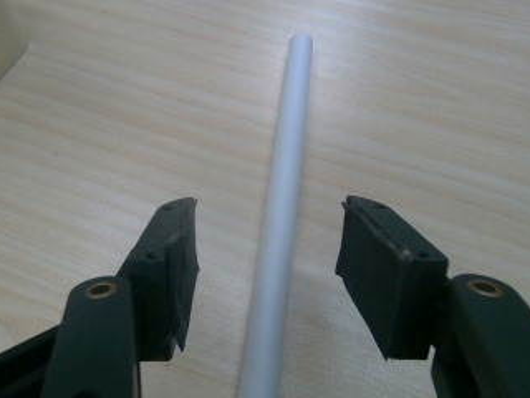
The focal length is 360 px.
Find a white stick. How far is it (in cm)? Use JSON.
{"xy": [259, 377], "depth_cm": 11.3}
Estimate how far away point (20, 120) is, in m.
0.169
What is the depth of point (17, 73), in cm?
18.4
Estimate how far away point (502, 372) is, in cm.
4.8
